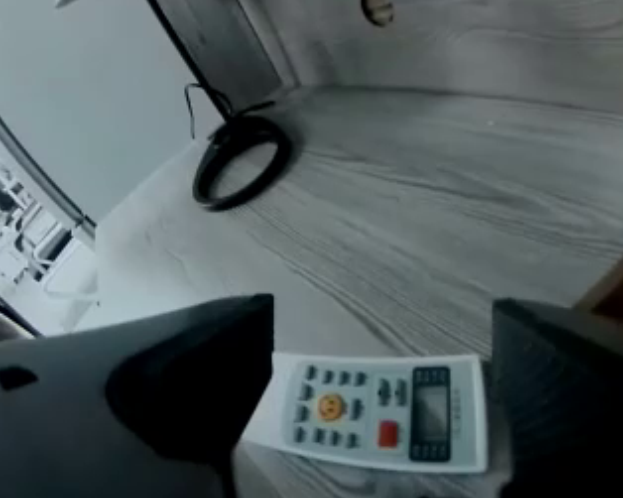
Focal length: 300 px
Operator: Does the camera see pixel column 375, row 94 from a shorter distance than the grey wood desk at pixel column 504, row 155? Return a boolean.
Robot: False
